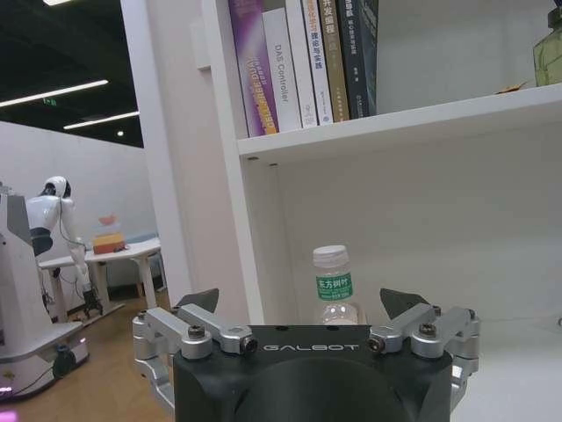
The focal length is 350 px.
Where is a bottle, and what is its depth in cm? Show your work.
Location: (335, 285)
Edges: (317, 288), (351, 283)
Apparent size = sqrt((351 - 317)^2 + (288 - 283)^2) = 34 px
Real size ≈ 3.9 cm
Depth = focal length * real size / apparent size = 350 * 3.9 / 34 = 40.1 cm
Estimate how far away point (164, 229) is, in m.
0.70
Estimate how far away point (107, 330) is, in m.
3.10
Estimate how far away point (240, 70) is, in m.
0.47
